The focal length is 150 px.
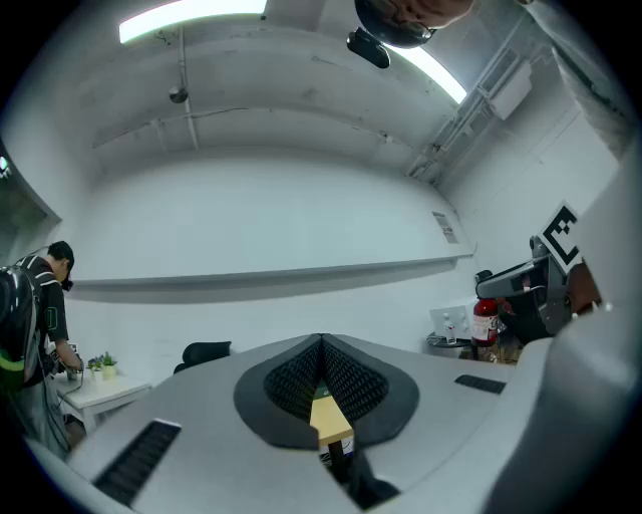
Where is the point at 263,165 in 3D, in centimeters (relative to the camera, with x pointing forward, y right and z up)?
(140.5, -61.2, 98.4)

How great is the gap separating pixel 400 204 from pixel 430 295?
119.2 centimetres

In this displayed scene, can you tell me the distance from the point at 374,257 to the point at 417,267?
30.46 inches

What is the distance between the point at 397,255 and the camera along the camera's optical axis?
4.450 feet

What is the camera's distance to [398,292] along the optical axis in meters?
1.378

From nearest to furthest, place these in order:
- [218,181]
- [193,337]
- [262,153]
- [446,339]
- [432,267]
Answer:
[193,337], [446,339], [218,181], [262,153], [432,267]

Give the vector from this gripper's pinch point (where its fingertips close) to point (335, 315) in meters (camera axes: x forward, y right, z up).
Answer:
(1.011, 0.105, -0.396)

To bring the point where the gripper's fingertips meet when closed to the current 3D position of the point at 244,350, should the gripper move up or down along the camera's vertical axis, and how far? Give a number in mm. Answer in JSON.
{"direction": "down", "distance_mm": 567}

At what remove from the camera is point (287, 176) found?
1416 millimetres

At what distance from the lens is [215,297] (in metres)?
0.931

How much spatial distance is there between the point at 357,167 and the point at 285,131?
1.051 m

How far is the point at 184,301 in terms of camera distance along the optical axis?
0.844 meters

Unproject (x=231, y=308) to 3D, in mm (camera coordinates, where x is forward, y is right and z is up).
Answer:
(937, -625, -357)

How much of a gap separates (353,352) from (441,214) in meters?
2.999

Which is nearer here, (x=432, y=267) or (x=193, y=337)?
(x=193, y=337)

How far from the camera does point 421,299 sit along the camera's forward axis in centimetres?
143.2

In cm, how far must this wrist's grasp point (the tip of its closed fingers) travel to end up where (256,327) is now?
103.3

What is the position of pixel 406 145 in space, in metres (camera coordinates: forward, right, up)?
(1.786, 1.291, 1.697)

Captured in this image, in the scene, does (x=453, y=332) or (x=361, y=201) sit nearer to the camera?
(x=453, y=332)

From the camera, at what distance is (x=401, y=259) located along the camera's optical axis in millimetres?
1348

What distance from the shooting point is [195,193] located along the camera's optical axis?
3.458 feet

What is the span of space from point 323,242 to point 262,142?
1.541 metres

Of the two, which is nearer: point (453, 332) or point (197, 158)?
point (453, 332)

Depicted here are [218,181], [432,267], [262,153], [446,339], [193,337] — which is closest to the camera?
[193,337]

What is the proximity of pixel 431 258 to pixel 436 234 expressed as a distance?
0.531 metres

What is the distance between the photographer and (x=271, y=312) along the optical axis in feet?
3.300

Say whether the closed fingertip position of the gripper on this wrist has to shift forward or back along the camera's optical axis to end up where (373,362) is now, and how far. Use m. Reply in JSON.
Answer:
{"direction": "back", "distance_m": 0.043}
